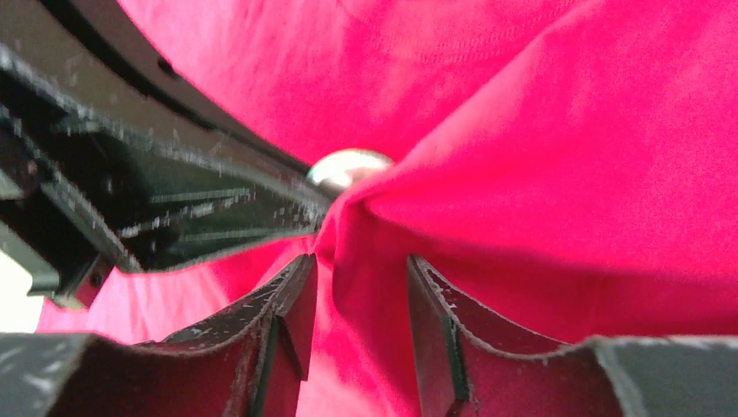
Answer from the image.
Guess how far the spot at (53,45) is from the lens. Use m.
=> 0.096 m
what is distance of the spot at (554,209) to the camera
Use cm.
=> 12.6 cm
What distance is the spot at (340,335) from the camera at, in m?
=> 0.167 m
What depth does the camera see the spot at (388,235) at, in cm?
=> 14.4 cm
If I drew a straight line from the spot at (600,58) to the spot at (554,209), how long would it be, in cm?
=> 5.5 cm
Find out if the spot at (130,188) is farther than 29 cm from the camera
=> Nope
